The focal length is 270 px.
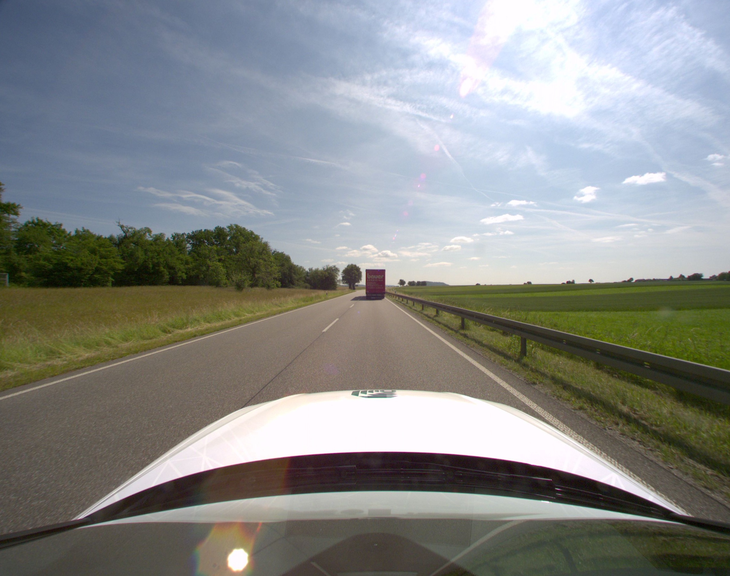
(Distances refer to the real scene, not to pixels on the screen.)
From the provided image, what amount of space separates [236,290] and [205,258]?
148 ft

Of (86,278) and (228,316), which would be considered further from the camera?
(86,278)

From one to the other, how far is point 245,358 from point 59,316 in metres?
17.0

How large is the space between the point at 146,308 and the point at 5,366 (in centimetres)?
1265

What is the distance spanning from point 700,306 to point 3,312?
2586 inches

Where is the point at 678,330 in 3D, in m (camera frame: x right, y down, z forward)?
(23.34, 3.27, 20.69)

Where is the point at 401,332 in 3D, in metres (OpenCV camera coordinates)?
(1.07, 1.53, 9.33)

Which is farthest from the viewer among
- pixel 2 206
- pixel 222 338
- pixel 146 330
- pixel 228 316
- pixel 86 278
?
pixel 86 278

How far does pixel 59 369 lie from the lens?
5.54m

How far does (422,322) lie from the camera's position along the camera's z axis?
11891 millimetres

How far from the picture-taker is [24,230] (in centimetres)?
5748

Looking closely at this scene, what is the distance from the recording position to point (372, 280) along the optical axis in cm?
3469

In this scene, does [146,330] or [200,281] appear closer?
[146,330]

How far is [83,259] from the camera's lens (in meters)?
47.5

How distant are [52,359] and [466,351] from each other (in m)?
10.3

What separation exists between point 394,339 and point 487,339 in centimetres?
255

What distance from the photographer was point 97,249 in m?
50.4

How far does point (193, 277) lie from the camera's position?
74148mm

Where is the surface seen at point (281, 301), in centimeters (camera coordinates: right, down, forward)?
(-949, 160, 2930)

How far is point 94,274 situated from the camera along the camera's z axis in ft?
165

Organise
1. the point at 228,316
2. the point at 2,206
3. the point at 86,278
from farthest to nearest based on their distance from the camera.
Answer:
the point at 86,278 > the point at 2,206 > the point at 228,316

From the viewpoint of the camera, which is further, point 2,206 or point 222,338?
point 2,206

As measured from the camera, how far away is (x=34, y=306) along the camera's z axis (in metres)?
17.5
